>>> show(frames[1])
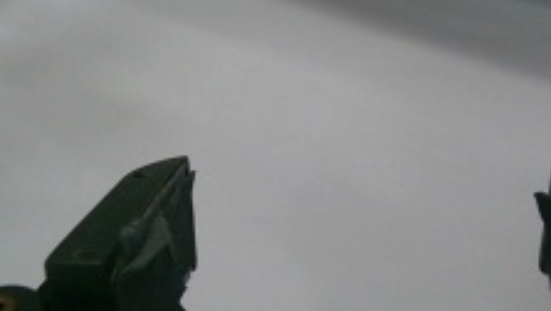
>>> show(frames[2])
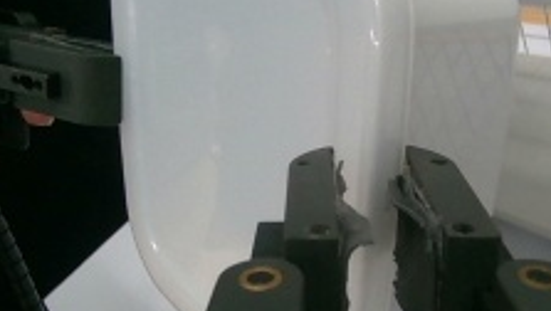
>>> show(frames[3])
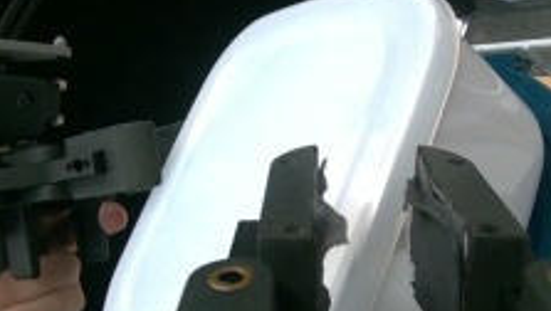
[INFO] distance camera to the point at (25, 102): 0.27 metres.
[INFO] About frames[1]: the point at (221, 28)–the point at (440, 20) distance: 0.12 metres.
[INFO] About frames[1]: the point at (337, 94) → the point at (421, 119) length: 0.04 metres.
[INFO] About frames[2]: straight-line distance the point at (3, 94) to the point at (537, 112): 0.36 metres.
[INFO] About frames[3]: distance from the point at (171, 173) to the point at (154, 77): 0.99 metres.
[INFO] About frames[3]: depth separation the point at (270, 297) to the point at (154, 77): 1.09 metres.
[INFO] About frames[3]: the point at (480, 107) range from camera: 0.12 metres.
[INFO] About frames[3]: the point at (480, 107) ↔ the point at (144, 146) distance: 0.12 metres.
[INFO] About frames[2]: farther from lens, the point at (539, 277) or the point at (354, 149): The point at (354, 149).
